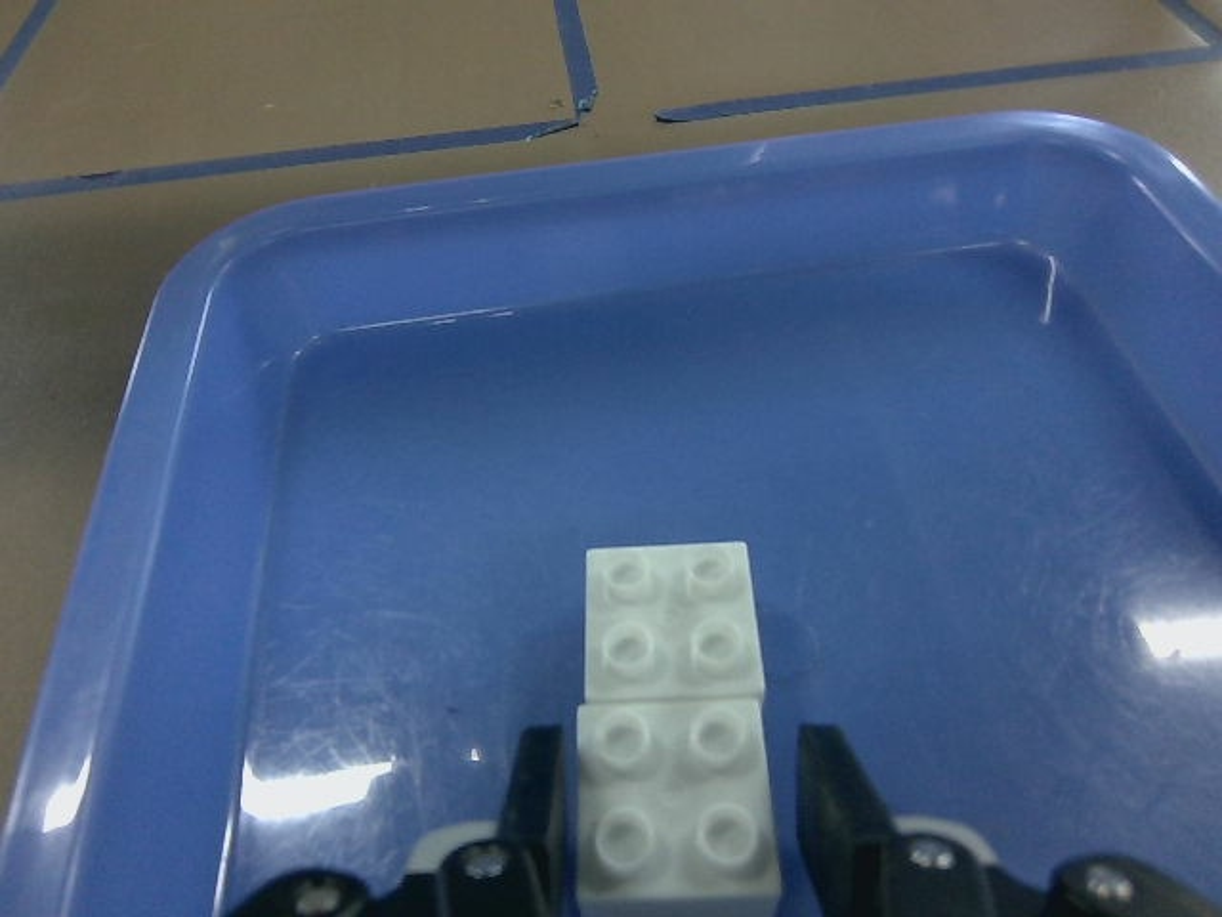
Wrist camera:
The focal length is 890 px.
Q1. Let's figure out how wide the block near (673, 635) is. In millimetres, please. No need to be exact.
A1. ~32 mm.

